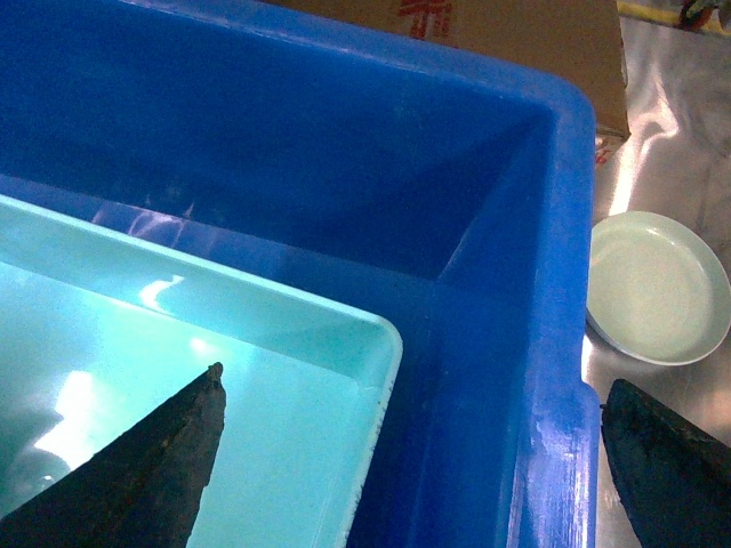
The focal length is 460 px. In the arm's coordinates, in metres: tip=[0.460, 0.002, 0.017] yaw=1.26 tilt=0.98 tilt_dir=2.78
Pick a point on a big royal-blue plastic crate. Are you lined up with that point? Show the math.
Big royal-blue plastic crate: pixel (537, 343)
Going straight down, the gripper lands at: (381, 433)
Error right in the picture ≈ 0.038 m
Error up in the picture ≈ 0.017 m
Picture right, in the arm's axes = (cos(yaw), sin(yaw)) = (cos(1.26), sin(1.26)) = (0.306, 0.952)
Picture up, in the arm's axes = (-sin(yaw), cos(yaw)) = (-0.952, 0.306)
Move = error right × picture right + error up × picture up = 0.038 × (0.306, 0.952) + 0.017 × (-0.952, 0.306) = (-0.005, 0.041) m
New position = tip + move = (0.460, 0.002) + (-0.005, 0.041) = (0.455, 0.043) m
Length of the move = √((-0.005)² + 0.041²) = 0.041 m
Lined up (within 0.02 m)? 0.041 ≥ 0.02, so no
